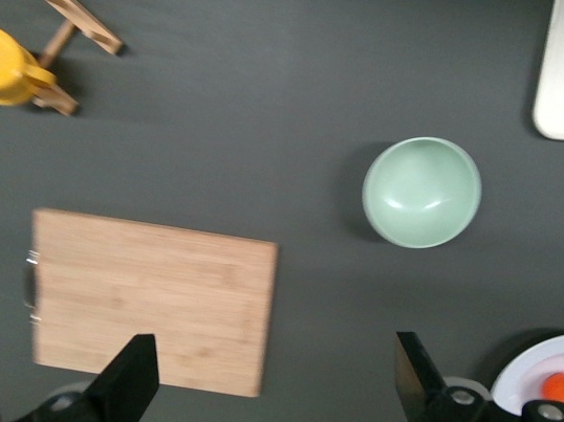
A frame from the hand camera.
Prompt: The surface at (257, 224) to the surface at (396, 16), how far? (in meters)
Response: 0.319 meters

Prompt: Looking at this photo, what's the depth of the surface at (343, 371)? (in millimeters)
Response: 597 millimeters

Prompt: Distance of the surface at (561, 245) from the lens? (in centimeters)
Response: 52.9 centimeters

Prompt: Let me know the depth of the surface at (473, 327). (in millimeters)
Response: 566 millimeters

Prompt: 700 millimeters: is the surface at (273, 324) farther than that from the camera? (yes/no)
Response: No

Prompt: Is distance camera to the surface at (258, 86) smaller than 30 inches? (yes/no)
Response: Yes

